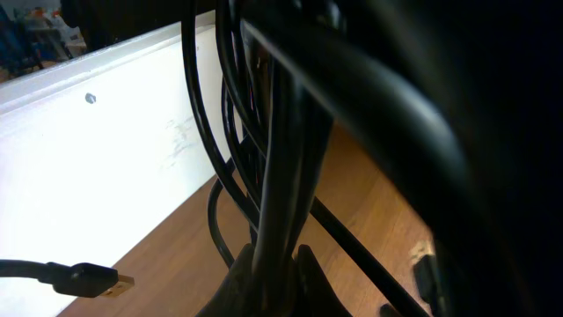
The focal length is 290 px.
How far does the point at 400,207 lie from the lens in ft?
2.063

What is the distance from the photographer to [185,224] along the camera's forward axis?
0.687 meters

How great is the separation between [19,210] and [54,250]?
0.100 m

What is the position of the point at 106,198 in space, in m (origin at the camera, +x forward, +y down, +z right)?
(0.577, 0.080, -0.356)

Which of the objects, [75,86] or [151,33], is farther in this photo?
[151,33]

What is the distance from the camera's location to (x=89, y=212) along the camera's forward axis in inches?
21.84

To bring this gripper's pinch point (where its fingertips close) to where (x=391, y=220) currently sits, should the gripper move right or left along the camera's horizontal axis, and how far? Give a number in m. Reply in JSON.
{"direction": "right", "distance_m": 0.234}

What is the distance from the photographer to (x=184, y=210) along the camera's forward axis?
0.730m

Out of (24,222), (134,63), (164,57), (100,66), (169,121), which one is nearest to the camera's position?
(24,222)

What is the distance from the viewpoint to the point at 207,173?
0.804 m

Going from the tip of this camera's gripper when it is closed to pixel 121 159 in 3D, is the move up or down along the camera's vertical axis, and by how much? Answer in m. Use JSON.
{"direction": "up", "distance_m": 0.032}

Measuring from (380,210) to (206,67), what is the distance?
1.784ft

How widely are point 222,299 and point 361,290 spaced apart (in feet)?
1.637

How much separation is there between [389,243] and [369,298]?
12.3cm

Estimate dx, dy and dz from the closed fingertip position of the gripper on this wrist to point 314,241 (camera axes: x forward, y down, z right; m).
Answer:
(0.497, 0.137, 0.068)

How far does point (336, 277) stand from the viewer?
52.0 centimetres

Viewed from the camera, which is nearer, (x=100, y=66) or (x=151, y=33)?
(x=100, y=66)

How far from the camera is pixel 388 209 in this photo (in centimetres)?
62.9

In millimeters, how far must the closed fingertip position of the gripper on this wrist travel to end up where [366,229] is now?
542

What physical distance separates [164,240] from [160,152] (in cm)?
20.3

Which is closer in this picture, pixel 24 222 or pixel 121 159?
pixel 24 222

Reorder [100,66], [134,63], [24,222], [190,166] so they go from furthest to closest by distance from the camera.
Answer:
[190,166], [134,63], [100,66], [24,222]

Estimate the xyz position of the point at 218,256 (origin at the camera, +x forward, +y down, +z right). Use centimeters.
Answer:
(59.8, 20.4, -13.3)

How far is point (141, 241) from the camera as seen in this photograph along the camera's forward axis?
662 millimetres

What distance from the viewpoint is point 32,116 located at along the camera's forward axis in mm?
450

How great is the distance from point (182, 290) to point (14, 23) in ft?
9.433

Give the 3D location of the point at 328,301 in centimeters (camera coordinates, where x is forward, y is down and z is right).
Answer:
(6.0, 3.0, 1.0)
